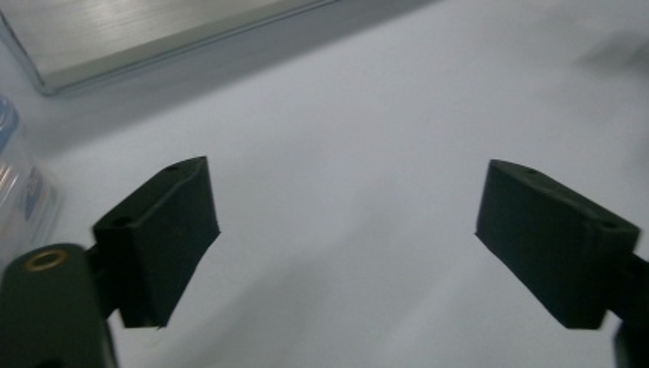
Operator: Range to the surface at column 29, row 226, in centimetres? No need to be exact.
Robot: about 14 cm
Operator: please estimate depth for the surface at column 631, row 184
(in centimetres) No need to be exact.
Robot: about 19 cm
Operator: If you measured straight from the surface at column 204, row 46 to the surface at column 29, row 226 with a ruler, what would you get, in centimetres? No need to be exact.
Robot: about 15 cm
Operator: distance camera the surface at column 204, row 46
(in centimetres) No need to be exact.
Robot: about 22 cm
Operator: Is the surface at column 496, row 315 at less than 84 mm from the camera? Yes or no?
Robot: no
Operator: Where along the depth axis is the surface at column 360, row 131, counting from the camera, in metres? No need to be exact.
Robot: about 0.19 m
